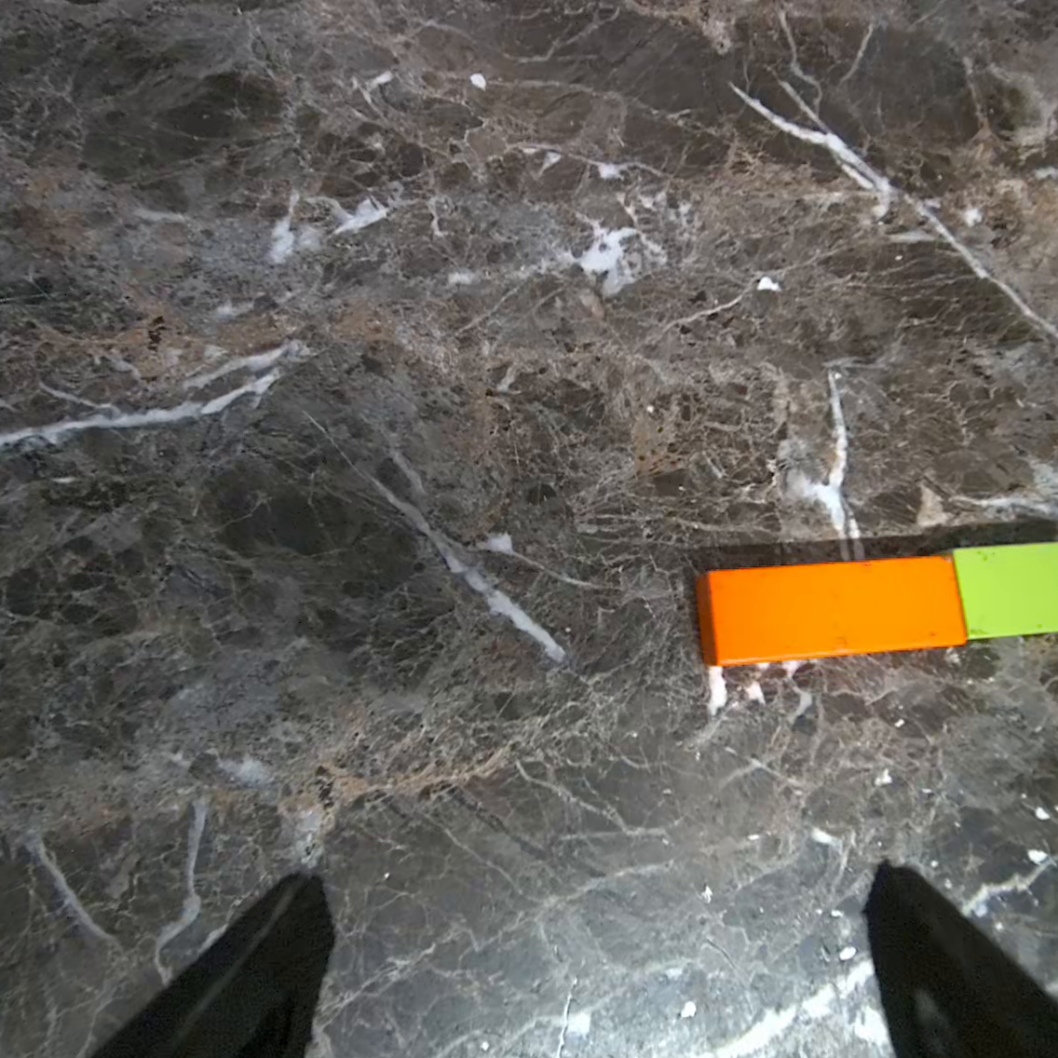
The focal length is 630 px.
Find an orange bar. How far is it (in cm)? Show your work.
Position in the image: (819, 611)
Endpoints: (700, 620), (959, 599)
Apparent size = sqrt((959 - 700)^2 + (620 - 599)^2) = 260 px
Actual size ≈ 9.1 cm
Distance = focal length * actual size / apparent size = 630 * 9.1 / 260 = 22.1 cm
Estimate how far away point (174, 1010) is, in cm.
6.8
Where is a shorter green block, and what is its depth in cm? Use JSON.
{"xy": [1029, 588], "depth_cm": 21.9}
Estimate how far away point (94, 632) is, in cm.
19.0
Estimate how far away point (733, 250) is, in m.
0.25
